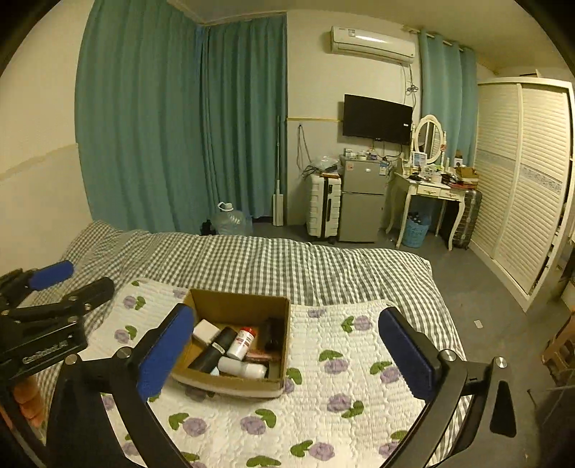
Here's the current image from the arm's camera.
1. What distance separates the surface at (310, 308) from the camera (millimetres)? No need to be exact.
533mm
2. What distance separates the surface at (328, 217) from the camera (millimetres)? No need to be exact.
2013mm
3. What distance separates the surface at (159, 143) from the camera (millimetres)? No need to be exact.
1382mm
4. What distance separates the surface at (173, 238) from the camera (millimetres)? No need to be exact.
761mm
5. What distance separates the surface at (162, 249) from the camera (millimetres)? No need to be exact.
697mm
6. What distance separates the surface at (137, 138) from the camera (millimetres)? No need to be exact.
1133mm
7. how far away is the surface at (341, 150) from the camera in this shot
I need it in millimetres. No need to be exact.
2081mm
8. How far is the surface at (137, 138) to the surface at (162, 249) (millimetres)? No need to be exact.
1027mm
